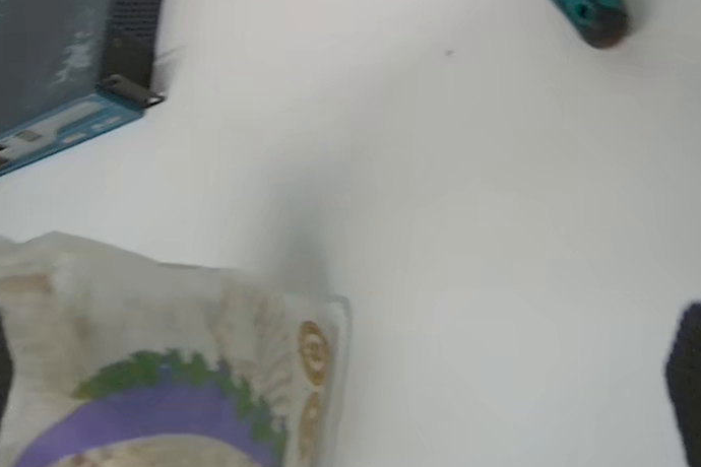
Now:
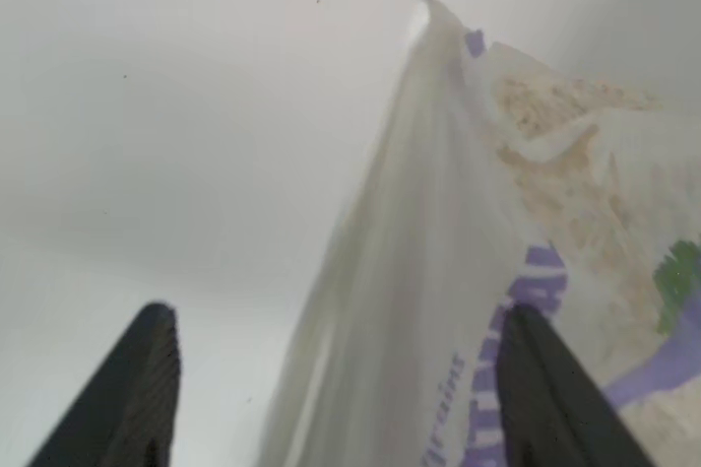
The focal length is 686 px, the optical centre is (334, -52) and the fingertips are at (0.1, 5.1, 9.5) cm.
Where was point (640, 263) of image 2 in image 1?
[91, 362]
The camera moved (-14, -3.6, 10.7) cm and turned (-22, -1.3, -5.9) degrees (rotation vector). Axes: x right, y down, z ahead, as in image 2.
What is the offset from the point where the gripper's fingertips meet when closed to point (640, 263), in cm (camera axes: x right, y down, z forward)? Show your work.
Same point in image 1: (91, 362)
Lens distortion: small
Without the rotation = (91, 362) rotated by (22, 1.3, 5.9) degrees = (115, 35)
Disparity in x = 115 − 640 = -525 px
Pixels from centre = 115 − 334 = -219 px
Depth = (focal length × move right − pixels from centre × move ahead) ÷ disparity = (686 × (-14) − (-219) × 10.7) ÷ (-525) = (-9604 − (-2343.3)) ÷ (-525) = -7260.7 ÷ (-525) = 13.8 cm
Right of the camera ≈ 6.2 cm
Down from the camera ≈ 5.9 cm
Offset = (right, down, depth) − fingertips = (6.2, 5.9, 13.8) − (0.1, 5.1, 9.5) = (6.1, 0.8, 4.3) cm
If I closed now, would that point be between the fingertips? no
